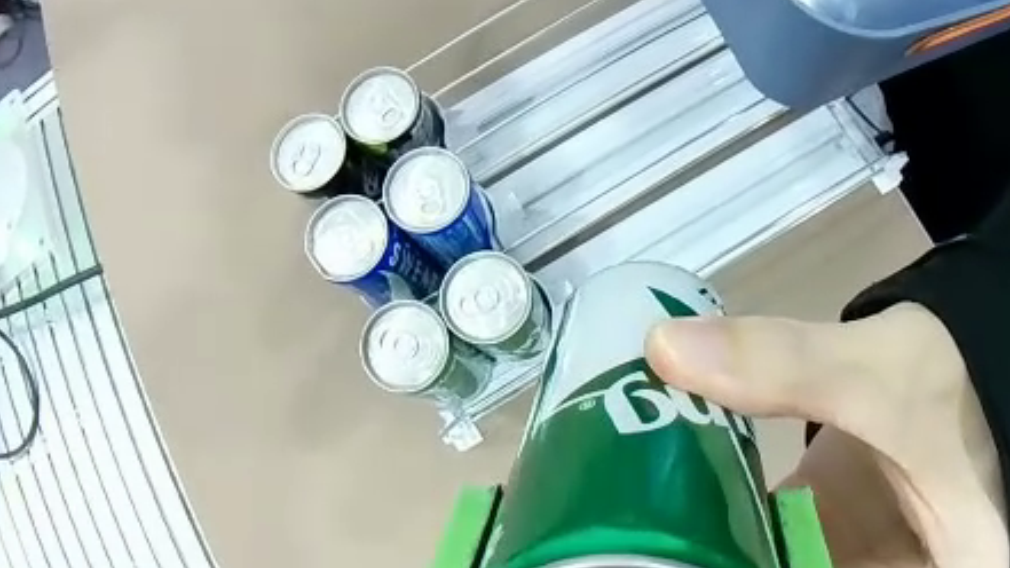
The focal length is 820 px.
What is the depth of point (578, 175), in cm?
59.8
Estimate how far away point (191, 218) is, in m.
0.618
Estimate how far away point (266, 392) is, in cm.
58.9
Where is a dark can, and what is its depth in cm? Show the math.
Position in the image: (385, 113)
Edge pixels: (364, 147), (420, 91)
Apparent size = √((420 − 364)² + (147 − 91)²) = 79 px
Actual size ≈ 5.0 cm
Distance = focal length × actual size / apparent size = 820 × 5.0 / 79 = 51.9 cm
